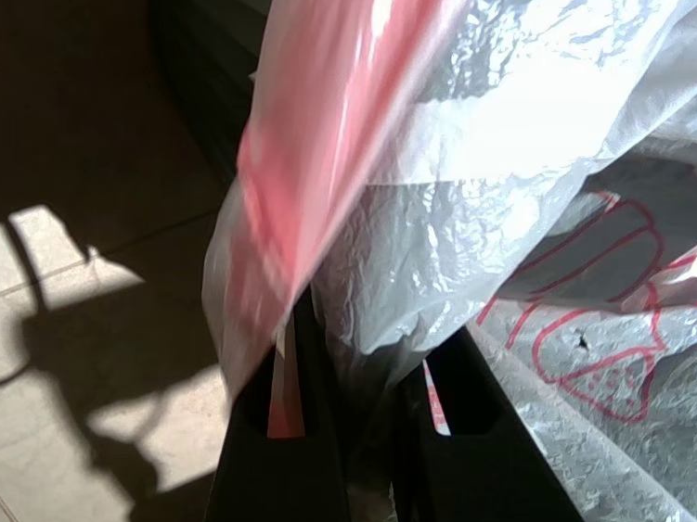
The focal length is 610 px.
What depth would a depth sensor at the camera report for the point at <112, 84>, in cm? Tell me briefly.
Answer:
Somewhere near 30.8 cm.
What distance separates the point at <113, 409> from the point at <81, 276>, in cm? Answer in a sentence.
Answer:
I get 10.0 cm.
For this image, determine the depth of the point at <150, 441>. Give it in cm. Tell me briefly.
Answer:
Approximately 40.9 cm.
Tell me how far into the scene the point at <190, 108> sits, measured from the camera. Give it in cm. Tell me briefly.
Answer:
Roughly 32.1 cm.
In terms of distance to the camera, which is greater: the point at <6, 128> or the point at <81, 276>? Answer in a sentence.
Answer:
The point at <81, 276> is farther.
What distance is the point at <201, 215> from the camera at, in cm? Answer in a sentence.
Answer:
It's 35.9 cm away.
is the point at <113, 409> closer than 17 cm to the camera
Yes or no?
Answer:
No
